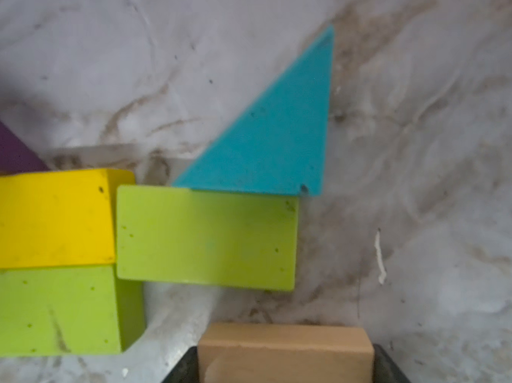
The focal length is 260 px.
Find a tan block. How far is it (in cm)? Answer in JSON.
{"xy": [283, 377], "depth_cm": 8.4}
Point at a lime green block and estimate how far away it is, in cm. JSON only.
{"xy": [192, 237], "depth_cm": 8.3}
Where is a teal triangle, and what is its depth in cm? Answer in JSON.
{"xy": [266, 156], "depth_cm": 6.7}
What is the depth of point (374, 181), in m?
0.09
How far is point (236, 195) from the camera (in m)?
0.08
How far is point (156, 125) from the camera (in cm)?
9.6
